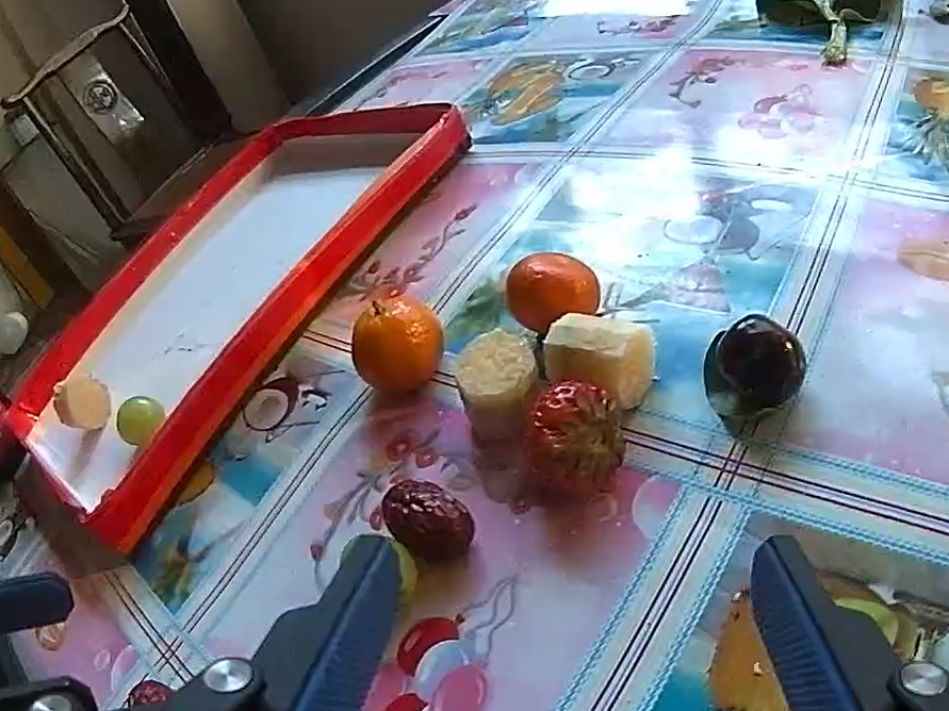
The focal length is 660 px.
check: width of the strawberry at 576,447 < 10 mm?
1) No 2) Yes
1) No
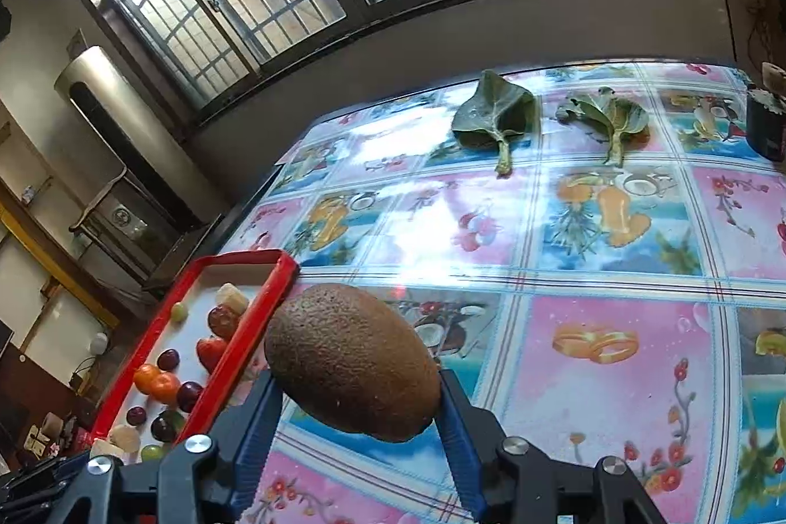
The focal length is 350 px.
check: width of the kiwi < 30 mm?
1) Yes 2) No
2) No
